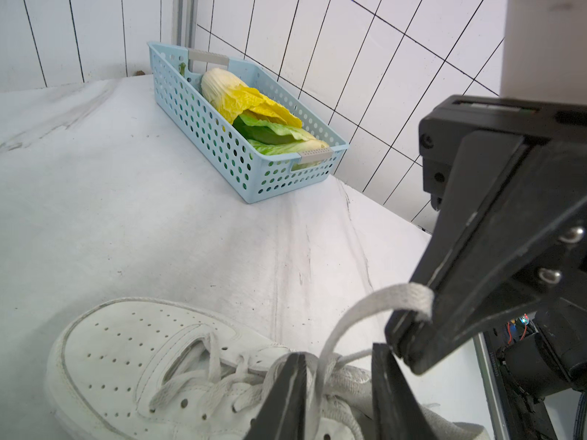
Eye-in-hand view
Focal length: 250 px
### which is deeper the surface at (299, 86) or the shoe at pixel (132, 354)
The surface at (299, 86).

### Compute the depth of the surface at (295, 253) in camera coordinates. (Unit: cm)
32.5 centimetres.

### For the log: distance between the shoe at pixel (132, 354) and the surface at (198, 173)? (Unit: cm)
24.4 centimetres.

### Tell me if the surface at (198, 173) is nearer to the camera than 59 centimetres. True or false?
True.

